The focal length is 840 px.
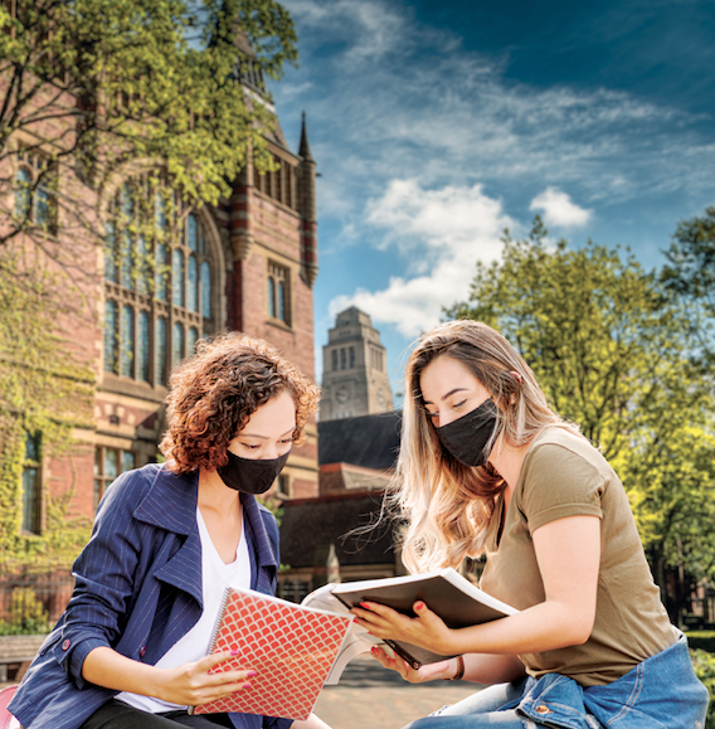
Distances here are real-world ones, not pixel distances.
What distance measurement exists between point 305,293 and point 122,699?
2776 centimetres

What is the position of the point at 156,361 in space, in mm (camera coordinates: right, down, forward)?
(-5863, -67, 24807)

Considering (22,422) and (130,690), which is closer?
(130,690)

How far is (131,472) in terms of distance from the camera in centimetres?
254

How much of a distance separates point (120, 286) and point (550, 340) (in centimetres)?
1270

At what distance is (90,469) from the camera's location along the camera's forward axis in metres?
21.1

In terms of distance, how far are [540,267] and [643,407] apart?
371cm

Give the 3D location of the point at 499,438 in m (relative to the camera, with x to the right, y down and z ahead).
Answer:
(0.43, 0.22, 2.53)

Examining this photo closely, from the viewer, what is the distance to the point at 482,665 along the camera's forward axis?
2.58m

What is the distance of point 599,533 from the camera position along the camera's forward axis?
7.07 feet

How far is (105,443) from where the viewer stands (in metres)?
22.2

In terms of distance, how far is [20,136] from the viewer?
67.4 ft

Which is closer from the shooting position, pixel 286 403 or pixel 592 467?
pixel 592 467

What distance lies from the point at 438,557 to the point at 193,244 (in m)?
25.0

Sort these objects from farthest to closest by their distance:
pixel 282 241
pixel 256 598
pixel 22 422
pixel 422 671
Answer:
pixel 282 241 → pixel 22 422 → pixel 422 671 → pixel 256 598

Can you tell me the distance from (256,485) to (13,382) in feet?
45.7

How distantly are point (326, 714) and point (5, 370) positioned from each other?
9.06 m

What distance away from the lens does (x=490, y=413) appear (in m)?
2.53

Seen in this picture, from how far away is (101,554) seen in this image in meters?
2.37

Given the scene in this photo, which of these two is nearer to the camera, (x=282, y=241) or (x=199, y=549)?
(x=199, y=549)

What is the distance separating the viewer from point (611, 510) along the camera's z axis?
221cm

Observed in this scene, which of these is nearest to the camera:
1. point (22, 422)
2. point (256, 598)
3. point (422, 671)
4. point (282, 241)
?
point (256, 598)

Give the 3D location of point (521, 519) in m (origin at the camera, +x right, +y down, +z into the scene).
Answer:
(0.45, 0.43, 2.31)
